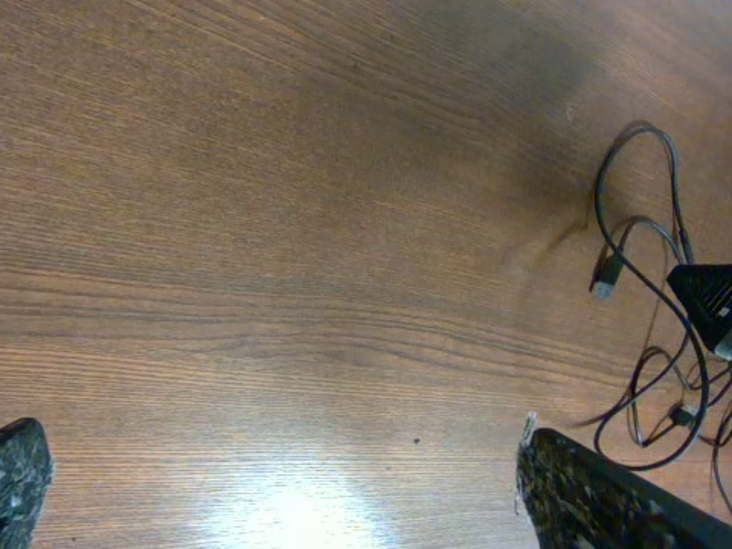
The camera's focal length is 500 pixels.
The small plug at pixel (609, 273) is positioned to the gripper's right.
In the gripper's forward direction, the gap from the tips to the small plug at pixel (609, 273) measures 329 mm.
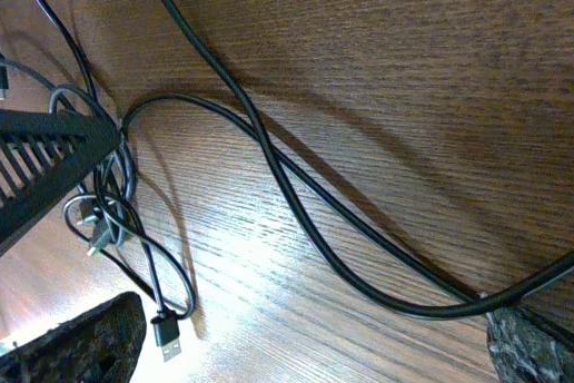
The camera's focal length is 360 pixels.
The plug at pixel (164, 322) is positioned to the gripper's left.
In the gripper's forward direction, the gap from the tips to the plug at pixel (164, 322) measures 89 mm.
